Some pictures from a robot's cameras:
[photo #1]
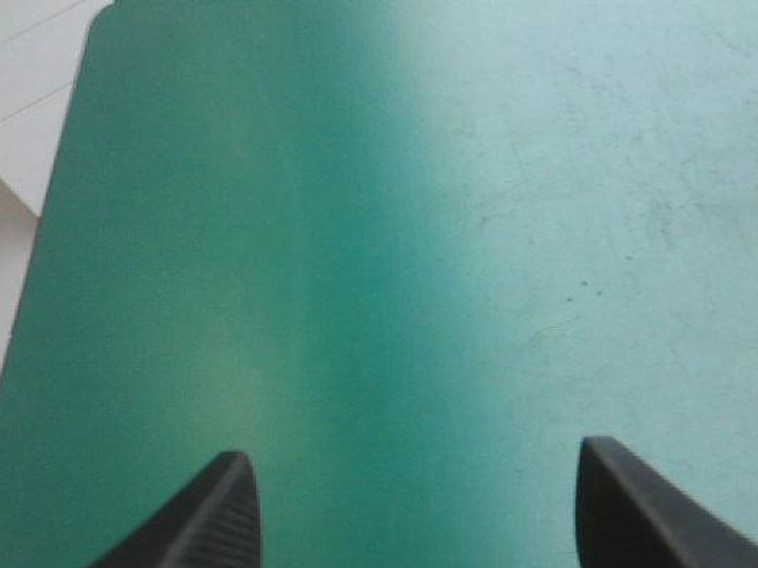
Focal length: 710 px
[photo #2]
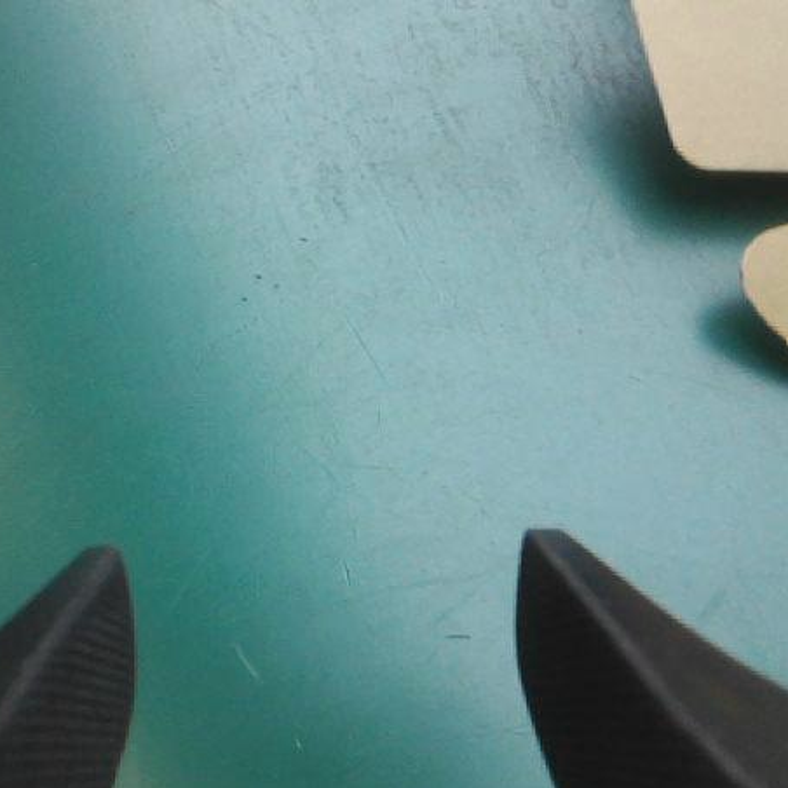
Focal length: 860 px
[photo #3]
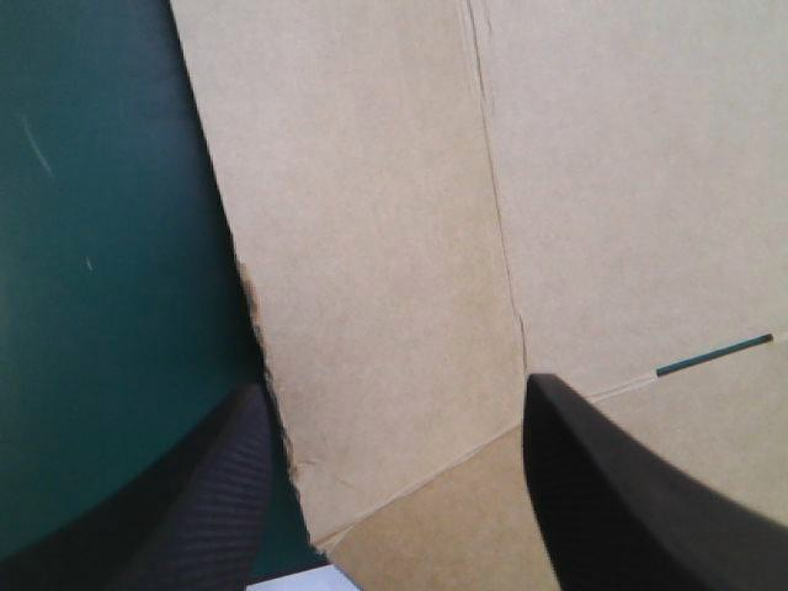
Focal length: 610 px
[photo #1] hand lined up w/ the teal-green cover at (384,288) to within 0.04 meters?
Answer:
No
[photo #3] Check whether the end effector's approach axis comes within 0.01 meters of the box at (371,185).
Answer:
No
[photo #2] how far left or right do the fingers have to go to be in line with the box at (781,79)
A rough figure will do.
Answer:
Something like 0.23 meters right.
